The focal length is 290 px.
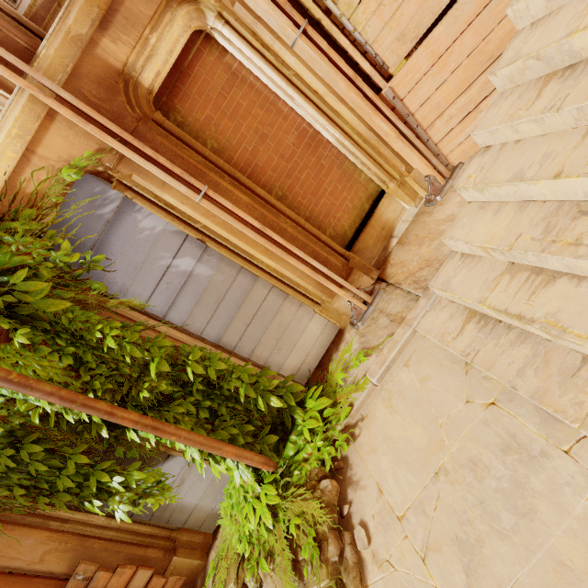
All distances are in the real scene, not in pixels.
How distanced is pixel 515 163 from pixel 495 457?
96.0 inches

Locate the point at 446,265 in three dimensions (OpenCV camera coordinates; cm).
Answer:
(168, -31, 323)

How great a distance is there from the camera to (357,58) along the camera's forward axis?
12.0ft

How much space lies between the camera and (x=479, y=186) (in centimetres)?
277

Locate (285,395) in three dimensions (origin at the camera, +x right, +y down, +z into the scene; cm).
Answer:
(-13, 147, 425)

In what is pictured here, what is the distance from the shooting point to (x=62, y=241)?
3.27 metres

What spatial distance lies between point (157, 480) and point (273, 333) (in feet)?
8.27

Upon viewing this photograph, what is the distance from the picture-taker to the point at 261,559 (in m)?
3.44

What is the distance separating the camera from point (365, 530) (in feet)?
9.48

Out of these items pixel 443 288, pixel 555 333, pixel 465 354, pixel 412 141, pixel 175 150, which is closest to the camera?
pixel 555 333

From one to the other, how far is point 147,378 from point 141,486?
1.55 m

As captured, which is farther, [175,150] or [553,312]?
[175,150]

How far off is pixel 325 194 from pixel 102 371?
151 inches

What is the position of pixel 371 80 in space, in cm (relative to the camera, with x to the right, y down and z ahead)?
(104, -287, 395)

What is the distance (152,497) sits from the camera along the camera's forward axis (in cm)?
396

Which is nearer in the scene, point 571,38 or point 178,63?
point 571,38

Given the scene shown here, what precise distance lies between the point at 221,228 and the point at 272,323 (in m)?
1.61

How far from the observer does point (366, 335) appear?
4246 millimetres

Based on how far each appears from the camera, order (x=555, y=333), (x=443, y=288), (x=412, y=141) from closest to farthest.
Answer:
(x=555, y=333), (x=443, y=288), (x=412, y=141)

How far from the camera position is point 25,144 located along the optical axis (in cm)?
299

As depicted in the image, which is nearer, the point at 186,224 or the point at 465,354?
the point at 465,354

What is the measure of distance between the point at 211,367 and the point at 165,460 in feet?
6.17

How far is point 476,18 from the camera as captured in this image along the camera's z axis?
10.7 feet
